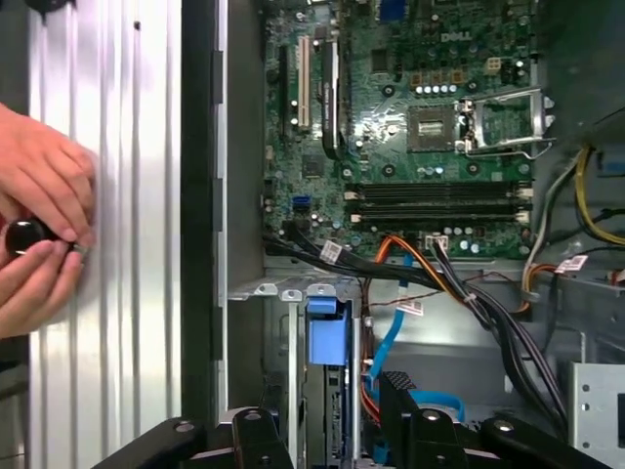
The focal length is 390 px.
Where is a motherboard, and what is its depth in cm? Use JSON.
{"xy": [402, 132], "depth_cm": 36.1}
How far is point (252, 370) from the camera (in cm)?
35.0
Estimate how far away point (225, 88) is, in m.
0.23
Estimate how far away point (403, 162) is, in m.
0.36
